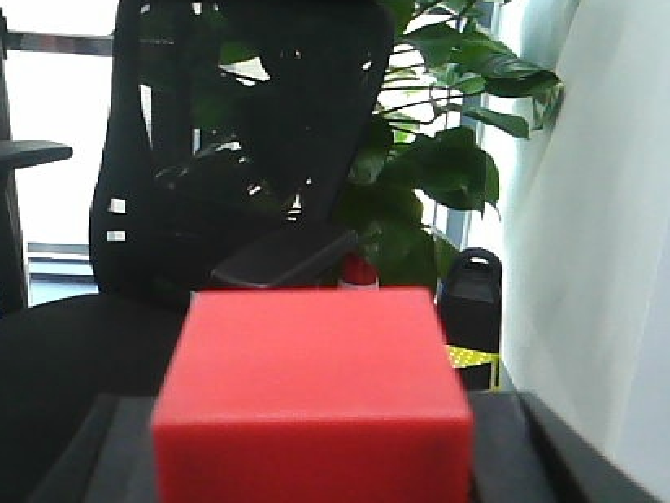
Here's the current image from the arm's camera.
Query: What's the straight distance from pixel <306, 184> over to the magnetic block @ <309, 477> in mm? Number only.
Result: 1080
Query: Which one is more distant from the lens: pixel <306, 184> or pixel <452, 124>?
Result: pixel <452, 124>
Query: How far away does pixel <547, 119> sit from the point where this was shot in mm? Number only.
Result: 1581
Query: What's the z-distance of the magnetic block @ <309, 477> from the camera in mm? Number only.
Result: 79
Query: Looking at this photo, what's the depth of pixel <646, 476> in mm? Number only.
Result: 1264
